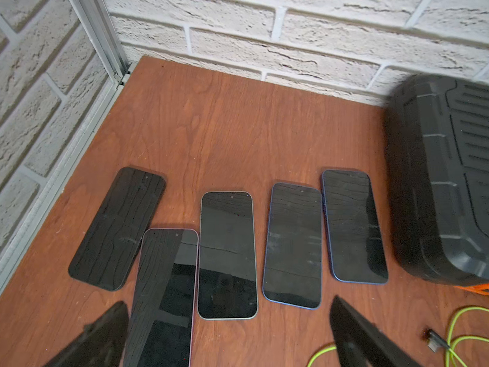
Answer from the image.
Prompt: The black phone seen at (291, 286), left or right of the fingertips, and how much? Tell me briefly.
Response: Roughly 7.4 centimeters to the right.

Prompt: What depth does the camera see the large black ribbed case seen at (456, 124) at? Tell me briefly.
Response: Estimated at 27.9 centimeters.

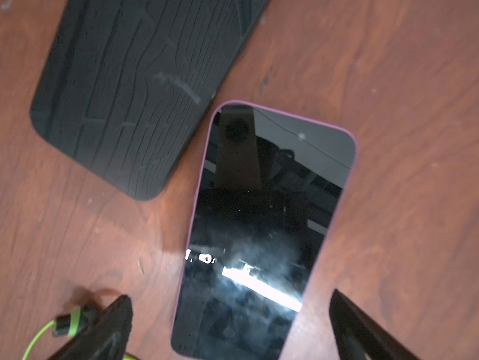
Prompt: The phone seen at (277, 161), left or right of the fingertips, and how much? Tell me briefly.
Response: Roughly 2.3 centimeters to the right.

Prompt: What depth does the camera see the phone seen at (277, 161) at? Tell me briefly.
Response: Estimated at 10.5 centimeters.

